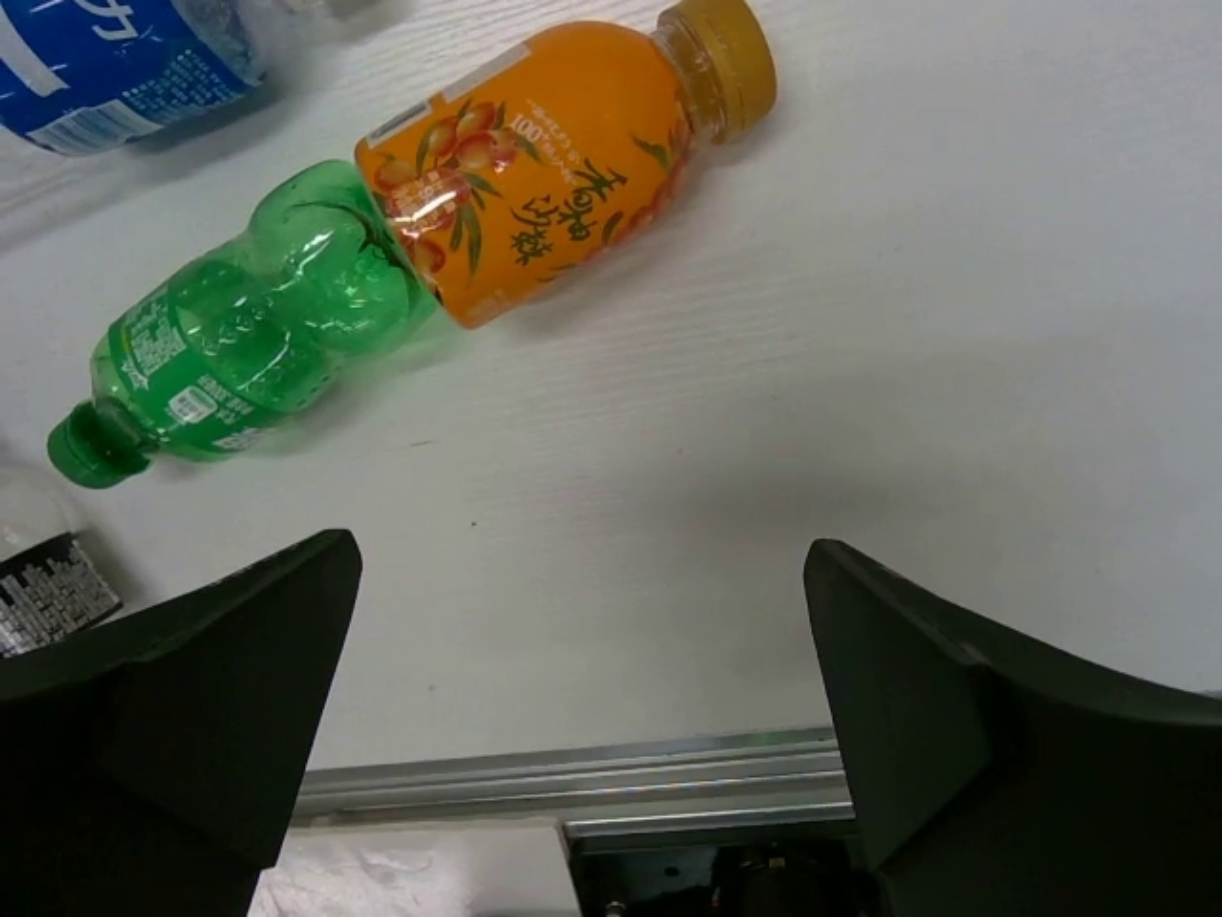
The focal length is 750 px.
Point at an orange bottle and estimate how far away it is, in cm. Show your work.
Location: (554, 151)
Edge pixels: (524, 42), (636, 229)
Apparent size = √((636 − 524)² + (229 − 42)²) = 218 px
Physical size ≈ 5.8 cm
Distance from the camera = focal length × physical size / apparent size = 750 × 5.8 / 218 = 20.0 cm
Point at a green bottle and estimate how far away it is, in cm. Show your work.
Location: (235, 344)
Edge pixels: (175, 273), (278, 424)
Apparent size = √((278 − 175)² + (424 − 273)²) = 183 px
Physical size ≈ 5.8 cm
Distance from the camera = focal length × physical size / apparent size = 750 × 5.8 / 183 = 23.8 cm
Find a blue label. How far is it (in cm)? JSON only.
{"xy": [100, 71], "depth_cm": 21.6}
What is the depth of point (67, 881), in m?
0.074
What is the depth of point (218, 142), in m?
0.271
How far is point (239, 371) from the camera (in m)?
0.240
